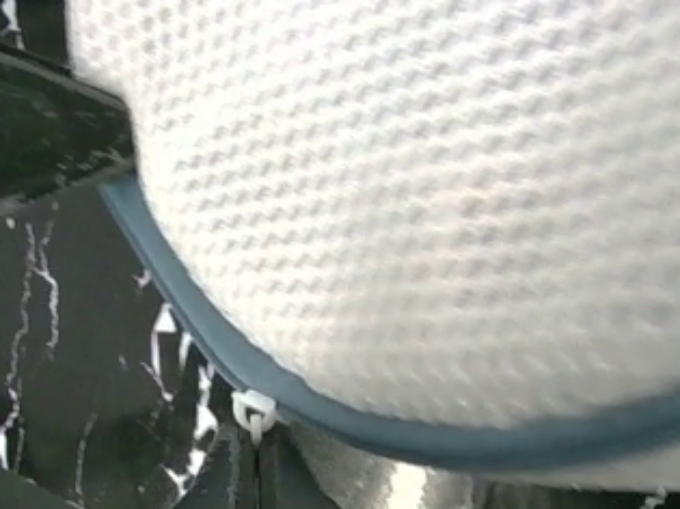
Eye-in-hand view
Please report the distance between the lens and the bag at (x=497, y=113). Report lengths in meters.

0.105 m

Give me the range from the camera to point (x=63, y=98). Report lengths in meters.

0.148 m

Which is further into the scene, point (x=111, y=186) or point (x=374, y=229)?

point (x=111, y=186)

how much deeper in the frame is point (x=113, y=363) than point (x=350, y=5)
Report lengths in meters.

0.138 m

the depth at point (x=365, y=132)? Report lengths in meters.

0.117 m

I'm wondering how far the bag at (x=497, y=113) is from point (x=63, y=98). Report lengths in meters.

0.080 m

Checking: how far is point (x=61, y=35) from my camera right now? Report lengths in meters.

0.276 m

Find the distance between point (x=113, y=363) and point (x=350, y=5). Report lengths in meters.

0.170 m

